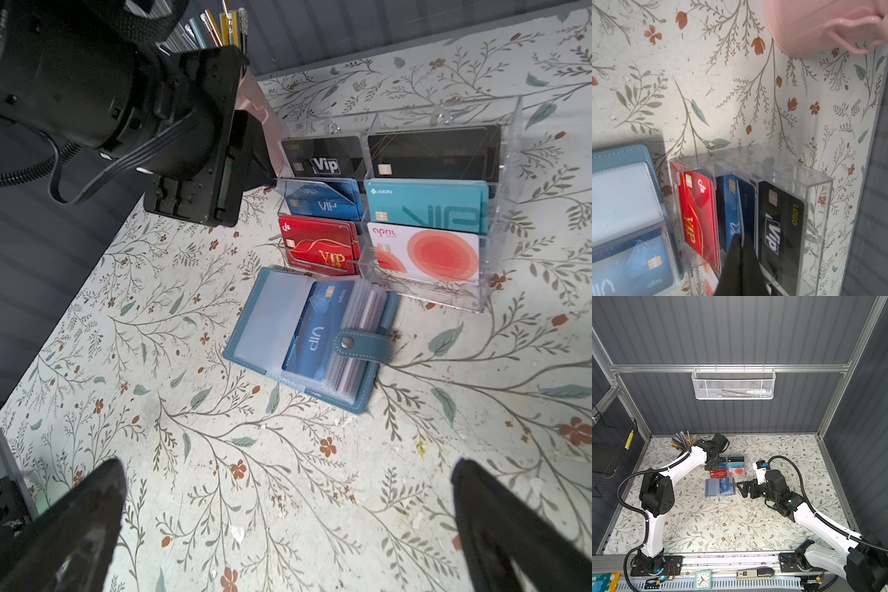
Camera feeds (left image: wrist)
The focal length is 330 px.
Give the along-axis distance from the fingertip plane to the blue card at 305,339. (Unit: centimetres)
The forward distance from the fingertips along the gripper's axis to the blue card at 305,339 is 18.5 centimeters.
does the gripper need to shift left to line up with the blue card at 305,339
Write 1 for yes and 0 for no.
0
